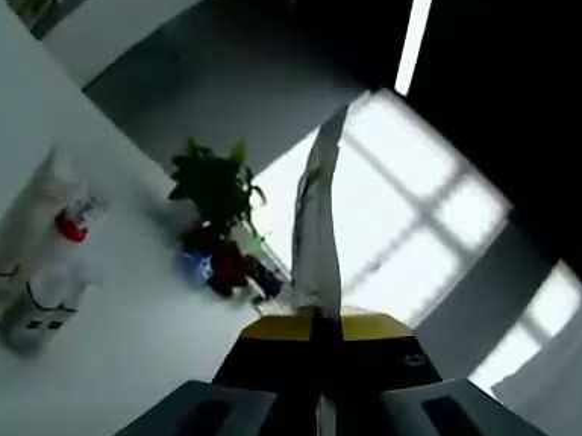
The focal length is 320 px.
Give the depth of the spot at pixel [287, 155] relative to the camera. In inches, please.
It's about 102 inches away.

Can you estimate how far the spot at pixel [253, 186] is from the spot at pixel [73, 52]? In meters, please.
Looks like 2.21 meters.

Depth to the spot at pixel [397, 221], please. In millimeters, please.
The depth is 2383 millimeters.

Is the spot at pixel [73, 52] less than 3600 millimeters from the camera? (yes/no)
Yes

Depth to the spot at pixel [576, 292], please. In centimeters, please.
Its depth is about 200 centimeters.

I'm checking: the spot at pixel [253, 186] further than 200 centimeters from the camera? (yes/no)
No

